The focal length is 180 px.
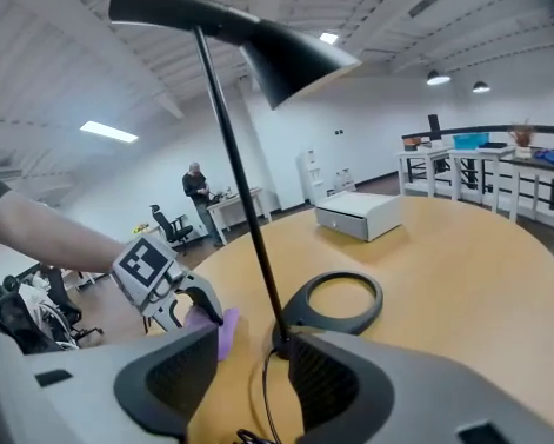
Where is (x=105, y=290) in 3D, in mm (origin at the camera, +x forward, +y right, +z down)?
(2443, -3473, 1347)

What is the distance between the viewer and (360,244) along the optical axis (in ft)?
1.387

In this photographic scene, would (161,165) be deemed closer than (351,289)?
No

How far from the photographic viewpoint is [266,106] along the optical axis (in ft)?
10.032

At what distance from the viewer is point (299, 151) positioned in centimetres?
343.9

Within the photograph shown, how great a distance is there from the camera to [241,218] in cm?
365.6

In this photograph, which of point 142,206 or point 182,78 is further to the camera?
point 142,206

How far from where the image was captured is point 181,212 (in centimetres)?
336.9

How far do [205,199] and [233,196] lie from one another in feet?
1.595

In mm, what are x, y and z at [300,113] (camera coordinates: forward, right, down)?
(3274, 502, -2147)

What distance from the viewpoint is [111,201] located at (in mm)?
2927

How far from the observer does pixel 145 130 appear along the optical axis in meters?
2.776

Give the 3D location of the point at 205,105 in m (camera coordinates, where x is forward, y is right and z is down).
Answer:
(2.927, -1.311, -2.279)

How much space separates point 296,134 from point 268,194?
1.322 metres

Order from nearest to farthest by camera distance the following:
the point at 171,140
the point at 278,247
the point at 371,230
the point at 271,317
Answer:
the point at 271,317, the point at 371,230, the point at 278,247, the point at 171,140

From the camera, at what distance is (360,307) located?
0.245 metres

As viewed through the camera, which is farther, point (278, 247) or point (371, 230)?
point (278, 247)

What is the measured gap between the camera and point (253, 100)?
297.6 cm

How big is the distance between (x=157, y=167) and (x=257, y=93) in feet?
7.977

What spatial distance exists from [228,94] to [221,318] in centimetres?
385.4

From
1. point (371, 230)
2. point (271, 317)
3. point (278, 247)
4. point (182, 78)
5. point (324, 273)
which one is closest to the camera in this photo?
point (271, 317)

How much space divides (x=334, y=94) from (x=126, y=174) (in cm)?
467.2

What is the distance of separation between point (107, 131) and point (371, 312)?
298.3cm
